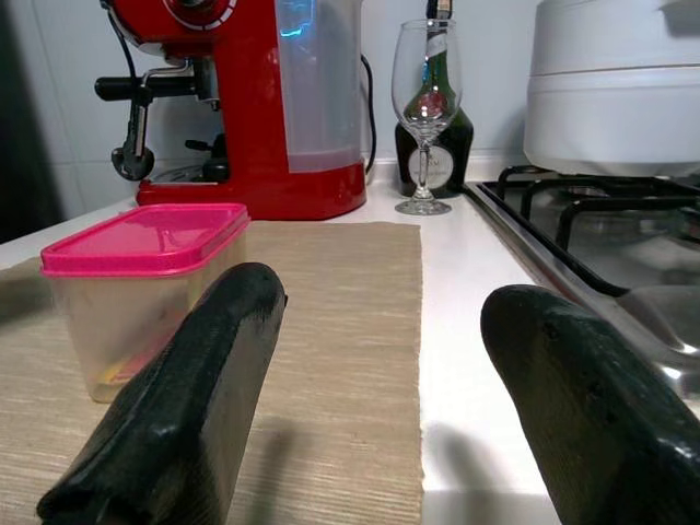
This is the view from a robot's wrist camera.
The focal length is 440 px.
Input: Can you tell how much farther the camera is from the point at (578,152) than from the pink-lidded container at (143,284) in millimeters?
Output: About 265mm.
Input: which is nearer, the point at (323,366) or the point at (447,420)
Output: The point at (447,420).
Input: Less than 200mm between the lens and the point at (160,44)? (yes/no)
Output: No.
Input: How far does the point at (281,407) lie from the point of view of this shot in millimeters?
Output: About 179mm.
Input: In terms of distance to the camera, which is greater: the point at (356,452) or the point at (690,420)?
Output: The point at (356,452).
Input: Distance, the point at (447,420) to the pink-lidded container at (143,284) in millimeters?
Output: About 129mm.
